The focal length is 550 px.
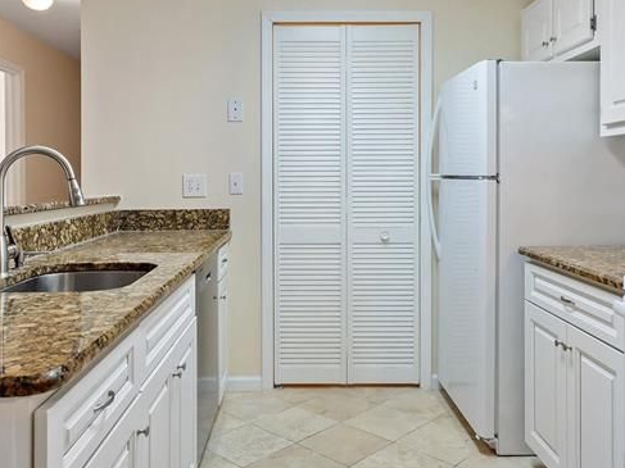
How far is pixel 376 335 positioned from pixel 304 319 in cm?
40

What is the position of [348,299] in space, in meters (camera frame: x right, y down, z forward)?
(0.20, 0.34, 3.04)

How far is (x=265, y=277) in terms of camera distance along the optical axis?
10.0 feet

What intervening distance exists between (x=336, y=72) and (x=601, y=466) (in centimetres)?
211

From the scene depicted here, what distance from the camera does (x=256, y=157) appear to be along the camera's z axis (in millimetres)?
2992

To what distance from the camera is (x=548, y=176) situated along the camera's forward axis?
2.19 m

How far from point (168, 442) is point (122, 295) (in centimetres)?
51

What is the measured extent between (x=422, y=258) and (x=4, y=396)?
93.9 inches

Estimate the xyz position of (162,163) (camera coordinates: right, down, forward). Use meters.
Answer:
(-0.80, -0.39, 3.02)

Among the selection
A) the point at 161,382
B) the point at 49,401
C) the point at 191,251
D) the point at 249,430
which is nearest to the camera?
the point at 49,401

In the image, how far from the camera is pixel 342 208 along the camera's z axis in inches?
118

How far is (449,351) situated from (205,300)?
48.5 inches

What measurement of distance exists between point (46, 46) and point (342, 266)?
400 centimetres

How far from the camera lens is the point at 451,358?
273 centimetres

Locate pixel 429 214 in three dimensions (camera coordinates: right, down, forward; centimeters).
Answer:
(63, -11, 294)

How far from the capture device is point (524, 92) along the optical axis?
7.06ft

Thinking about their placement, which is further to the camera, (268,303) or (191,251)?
(268,303)

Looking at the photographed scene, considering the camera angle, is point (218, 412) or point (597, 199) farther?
point (218, 412)

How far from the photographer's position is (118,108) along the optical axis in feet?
9.81

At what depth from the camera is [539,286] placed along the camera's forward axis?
2.09m

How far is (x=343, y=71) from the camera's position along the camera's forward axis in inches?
114

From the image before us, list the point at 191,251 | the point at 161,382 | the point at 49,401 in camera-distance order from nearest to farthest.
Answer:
the point at 49,401, the point at 161,382, the point at 191,251
